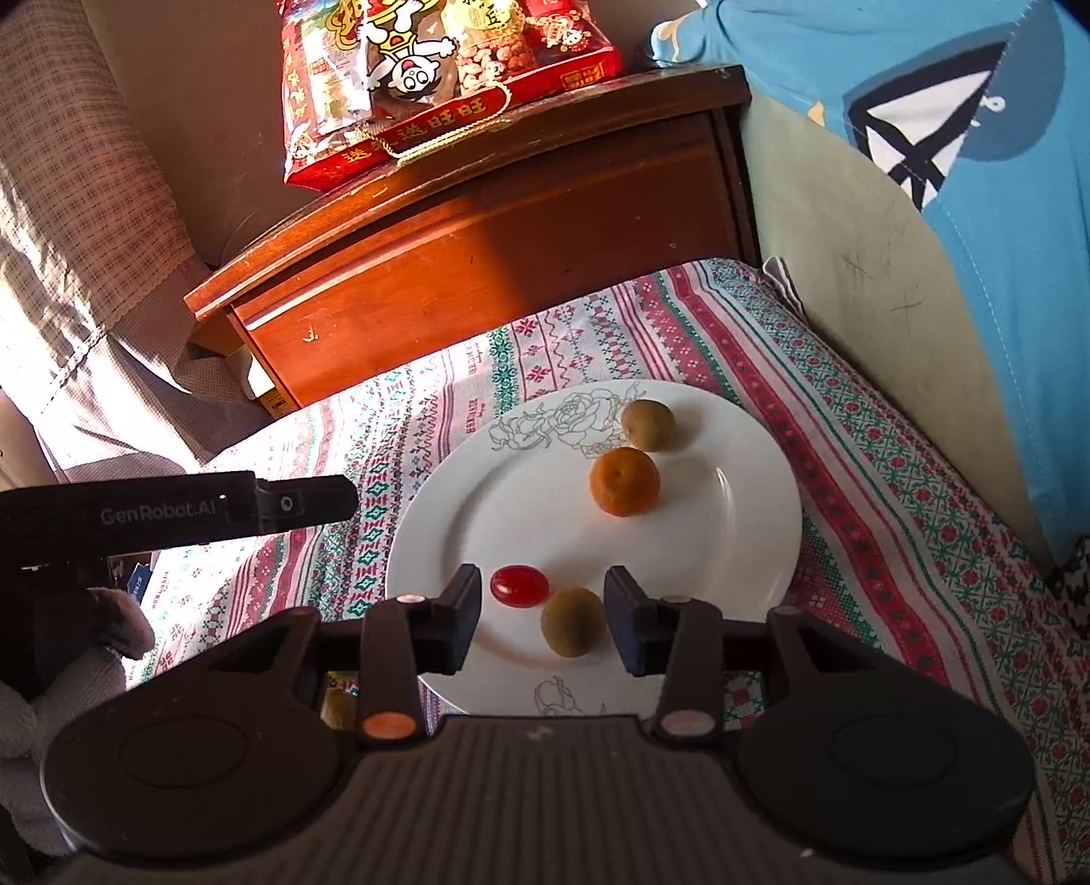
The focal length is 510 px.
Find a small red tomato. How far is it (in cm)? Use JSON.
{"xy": [516, 585], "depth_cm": 21.4}
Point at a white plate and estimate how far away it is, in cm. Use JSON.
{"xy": [509, 499], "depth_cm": 27.5}
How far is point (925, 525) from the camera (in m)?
0.16
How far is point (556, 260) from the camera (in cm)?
37.1
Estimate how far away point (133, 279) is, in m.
0.46
